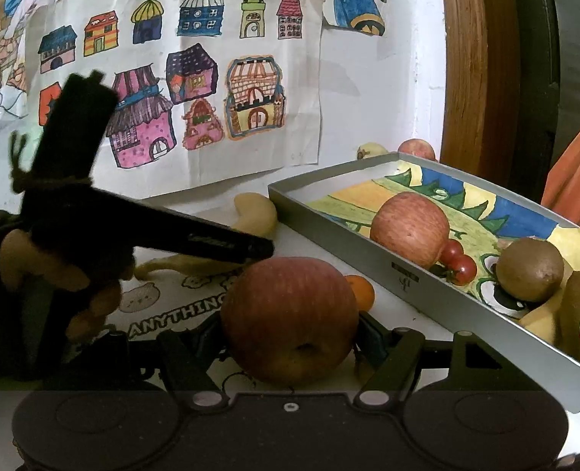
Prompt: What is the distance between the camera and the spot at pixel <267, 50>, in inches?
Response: ~11.7 in

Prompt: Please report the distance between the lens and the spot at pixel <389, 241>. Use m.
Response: ~0.191 m

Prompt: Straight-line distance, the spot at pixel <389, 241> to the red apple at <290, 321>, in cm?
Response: ~11.6 cm

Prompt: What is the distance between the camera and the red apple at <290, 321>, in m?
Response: ~0.103 m

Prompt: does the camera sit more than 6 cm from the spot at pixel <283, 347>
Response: yes

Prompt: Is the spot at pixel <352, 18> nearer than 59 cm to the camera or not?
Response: yes

